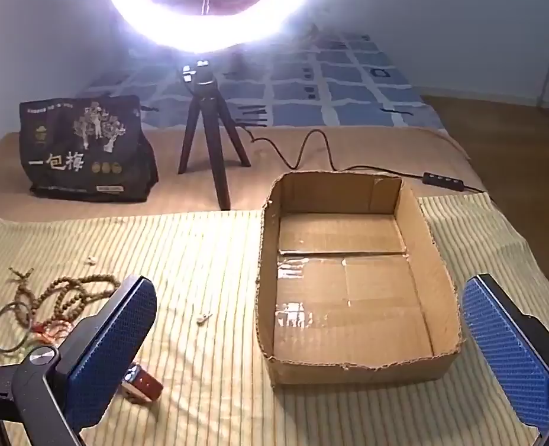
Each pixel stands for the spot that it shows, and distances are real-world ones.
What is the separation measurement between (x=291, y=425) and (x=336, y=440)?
0.041 m

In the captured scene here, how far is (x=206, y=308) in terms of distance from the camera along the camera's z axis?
1.240ft

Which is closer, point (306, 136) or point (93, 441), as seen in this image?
point (93, 441)

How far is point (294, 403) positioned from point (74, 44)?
3.563 feet

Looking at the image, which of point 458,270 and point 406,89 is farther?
point 406,89

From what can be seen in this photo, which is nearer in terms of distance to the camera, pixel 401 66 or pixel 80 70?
pixel 80 70

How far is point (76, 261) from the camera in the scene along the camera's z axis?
422 mm

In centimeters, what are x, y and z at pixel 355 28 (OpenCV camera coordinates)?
(37.3, -91.5, 151.4)

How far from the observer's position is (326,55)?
1159mm

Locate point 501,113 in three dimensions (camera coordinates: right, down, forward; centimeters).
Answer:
(117.1, -53.9, 155.7)

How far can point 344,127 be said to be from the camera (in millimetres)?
693

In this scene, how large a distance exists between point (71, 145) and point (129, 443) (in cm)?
43.2

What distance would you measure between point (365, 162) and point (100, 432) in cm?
54.2

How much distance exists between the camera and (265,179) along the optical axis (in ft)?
1.853

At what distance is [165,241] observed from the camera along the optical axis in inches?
17.86

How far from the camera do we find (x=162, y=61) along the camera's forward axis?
1.109m

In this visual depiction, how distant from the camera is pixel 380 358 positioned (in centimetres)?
31.8

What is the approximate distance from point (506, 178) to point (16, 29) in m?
1.581

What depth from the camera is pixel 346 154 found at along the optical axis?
0.617 meters

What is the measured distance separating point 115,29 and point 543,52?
212.6 centimetres

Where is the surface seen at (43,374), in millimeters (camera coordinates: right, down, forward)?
(-52, 36, 65)

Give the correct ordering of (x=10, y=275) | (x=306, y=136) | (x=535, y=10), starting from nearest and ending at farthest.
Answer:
(x=10, y=275)
(x=306, y=136)
(x=535, y=10)

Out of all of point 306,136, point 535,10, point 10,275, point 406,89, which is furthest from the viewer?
point 535,10
